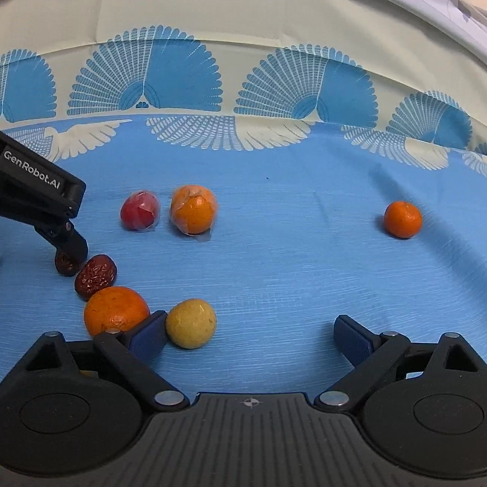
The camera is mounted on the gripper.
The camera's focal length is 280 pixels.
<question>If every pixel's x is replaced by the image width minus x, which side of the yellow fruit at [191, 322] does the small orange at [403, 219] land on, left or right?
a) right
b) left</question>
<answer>b</answer>
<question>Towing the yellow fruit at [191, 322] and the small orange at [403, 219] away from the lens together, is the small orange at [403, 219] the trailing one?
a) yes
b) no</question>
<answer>b</answer>
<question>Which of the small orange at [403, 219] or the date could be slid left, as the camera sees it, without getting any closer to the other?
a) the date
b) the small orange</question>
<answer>a</answer>
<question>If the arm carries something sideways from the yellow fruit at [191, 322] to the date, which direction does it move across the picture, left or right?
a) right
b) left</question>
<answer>b</answer>
